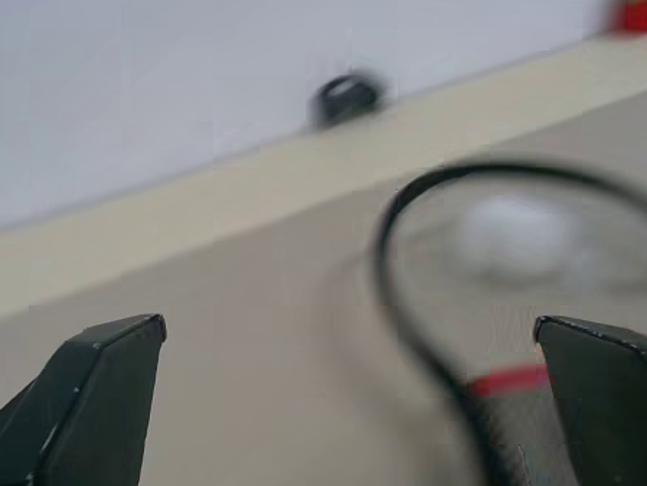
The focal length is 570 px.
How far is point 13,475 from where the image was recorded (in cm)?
5.6

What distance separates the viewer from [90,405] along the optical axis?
0.066 m

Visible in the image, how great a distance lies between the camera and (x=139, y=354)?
0.282ft

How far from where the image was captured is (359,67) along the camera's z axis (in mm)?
661

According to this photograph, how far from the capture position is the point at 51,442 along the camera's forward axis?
2.32 inches

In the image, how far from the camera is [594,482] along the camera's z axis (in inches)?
3.23

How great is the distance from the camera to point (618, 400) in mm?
78

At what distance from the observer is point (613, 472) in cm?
7.7
